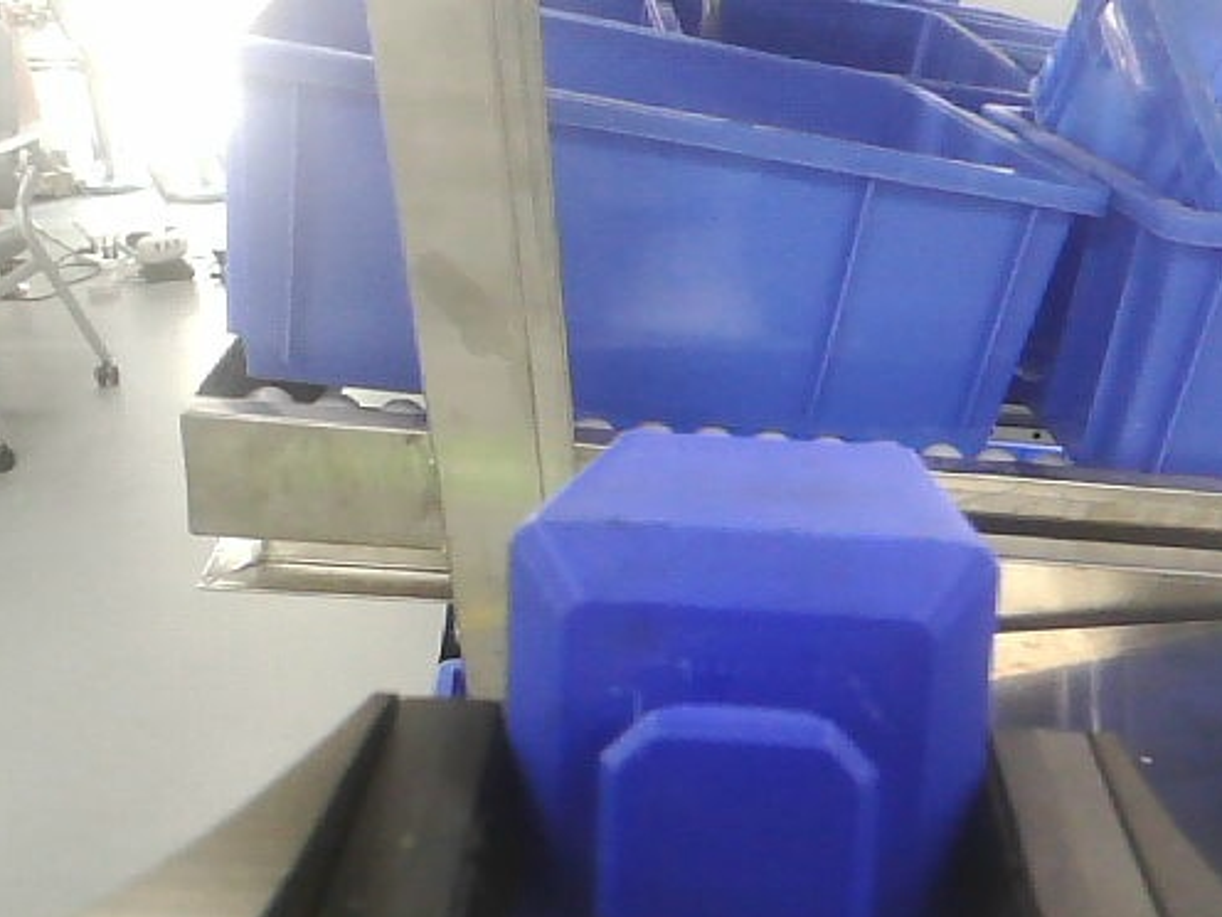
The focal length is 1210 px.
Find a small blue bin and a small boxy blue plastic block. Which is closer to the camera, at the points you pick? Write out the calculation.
Small blue bin: pixel (915, 43), depth ≈ 126.7 cm
Small boxy blue plastic block: pixel (755, 617), depth ≈ 9.2 cm
Comparison: 9.2 < 126.7
Closer: small boxy blue plastic block
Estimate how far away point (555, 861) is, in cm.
10.4
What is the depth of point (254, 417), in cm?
59.7
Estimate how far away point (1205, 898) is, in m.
0.088
